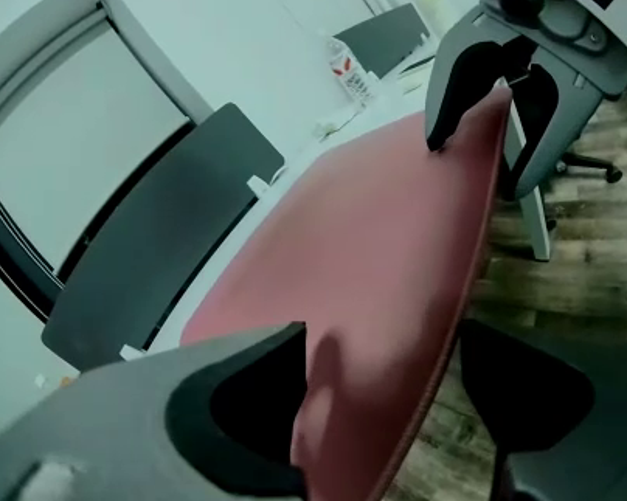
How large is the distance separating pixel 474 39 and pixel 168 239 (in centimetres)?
65.8

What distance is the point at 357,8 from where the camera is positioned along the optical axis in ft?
2.62

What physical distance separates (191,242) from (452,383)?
863 millimetres

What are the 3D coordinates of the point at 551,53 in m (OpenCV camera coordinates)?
(0.135, -0.116, 0.061)

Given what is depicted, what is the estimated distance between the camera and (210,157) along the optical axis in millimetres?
566

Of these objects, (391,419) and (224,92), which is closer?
(391,419)

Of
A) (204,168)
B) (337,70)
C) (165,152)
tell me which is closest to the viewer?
(337,70)

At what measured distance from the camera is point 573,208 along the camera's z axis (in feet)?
1.77

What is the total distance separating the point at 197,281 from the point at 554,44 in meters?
0.68

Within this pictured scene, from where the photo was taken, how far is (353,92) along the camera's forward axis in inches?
18.71

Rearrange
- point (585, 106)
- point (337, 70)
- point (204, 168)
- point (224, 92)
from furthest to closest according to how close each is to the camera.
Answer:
point (224, 92) → point (204, 168) → point (337, 70) → point (585, 106)

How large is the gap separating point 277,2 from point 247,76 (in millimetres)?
390

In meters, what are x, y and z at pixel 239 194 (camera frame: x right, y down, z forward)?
(-0.197, -0.141, 0.619)

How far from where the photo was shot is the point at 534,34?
6.4 centimetres

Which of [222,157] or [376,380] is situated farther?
[222,157]

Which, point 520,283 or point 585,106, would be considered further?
point 520,283

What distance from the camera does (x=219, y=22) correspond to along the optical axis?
1.840 ft

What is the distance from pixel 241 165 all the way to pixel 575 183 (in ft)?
4.16

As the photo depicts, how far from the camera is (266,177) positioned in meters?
0.65

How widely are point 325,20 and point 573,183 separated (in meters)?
1.31

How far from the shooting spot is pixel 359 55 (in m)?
0.70

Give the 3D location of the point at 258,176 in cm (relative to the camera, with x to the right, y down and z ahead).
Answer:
(-15.5, -19.8, 63.4)

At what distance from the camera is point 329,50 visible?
0.43 metres
